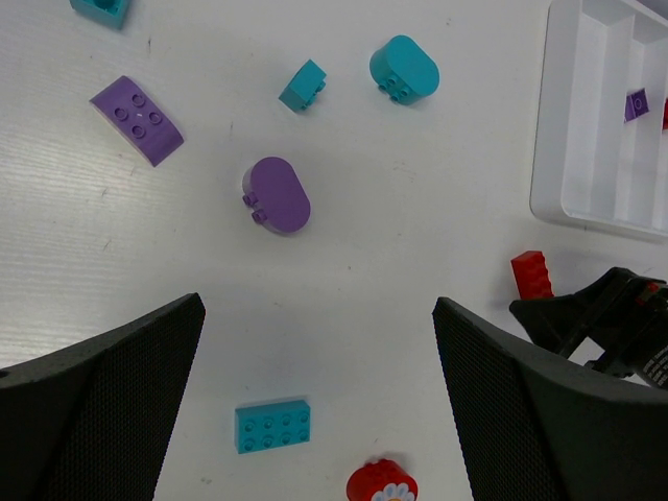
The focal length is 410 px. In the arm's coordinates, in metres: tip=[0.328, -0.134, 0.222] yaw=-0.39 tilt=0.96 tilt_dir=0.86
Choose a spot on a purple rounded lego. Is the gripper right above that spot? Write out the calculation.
Purple rounded lego: at (277, 198)
Going straight down, the gripper lands at: (223, 275)
Offset right in the picture ~ 0.036 m
Offset up in the picture ~ 0.062 m
Picture right, in the arm's axes = (cos(yaw), sin(yaw)) = (cos(-0.39), sin(-0.39)) = (0.925, -0.380)
Picture up, in the arm's axes = (-sin(yaw), cos(yaw)) = (0.380, 0.925)
Move = offset right * picture right + offset up * picture up = 0.036 * (0.925, -0.380) + 0.062 * (0.380, 0.925) = (0.057, 0.044) m
Target = tip + move = (0.328, -0.134) + (0.057, 0.044) = (0.385, -0.090) m
Length of the move = sqrt(0.057**2 + 0.044**2) = 0.072 m
Lined up (within 0.02 m)? 0.072 >= 0.02, so no
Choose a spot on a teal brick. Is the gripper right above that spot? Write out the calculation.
Teal brick: at (275, 425)
Going straight down, the gripper lands at: (223, 275)
Offset right in the picture ~ 0.042 m
Offset up in the picture ~ -0.126 m
Picture right, in the arm's axes = (cos(yaw), sin(yaw)) = (cos(-0.39), sin(-0.39)) = (0.925, -0.380)
Picture up, in the arm's axes = (-sin(yaw), cos(yaw)) = (0.380, 0.925)
Move = offset right * picture right + offset up * picture up = 0.042 * (0.925, -0.380) + (-0.126) * (0.380, 0.925) = (-0.009, -0.133) m
Target = tip + move = (0.328, -0.134) + (-0.009, -0.133) = (0.319, -0.267) m
Length of the move = sqrt((-0.009)**2 + (-0.133)**2) = 0.133 m
Lined up (within 0.02 m)? 0.133 >= 0.02, so no
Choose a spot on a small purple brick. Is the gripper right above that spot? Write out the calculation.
Small purple brick: at (123, 103)
Going straight down, the gripper lands at: (223, 275)
Offset right in the picture ~ -0.077 m
Offset up in the picture ~ 0.123 m
Picture right, in the arm's axes = (cos(yaw), sin(yaw)) = (cos(-0.39), sin(-0.39)) = (0.925, -0.380)
Picture up, in the arm's axes = (-sin(yaw), cos(yaw)) = (0.380, 0.925)
Move = offset right * picture right + offset up * picture up = -0.077 * (0.925, -0.380) + 0.123 * (0.380, 0.925) = (-0.024, 0.143) m
Target = tip + move = (0.328, -0.134) + (-0.024, 0.143) = (0.304, 0.009) m
Length of the move = sqrt((-0.024)**2 + 0.143**2) = 0.145 m
Lined up (within 0.02 m)? 0.145 >= 0.02, so no
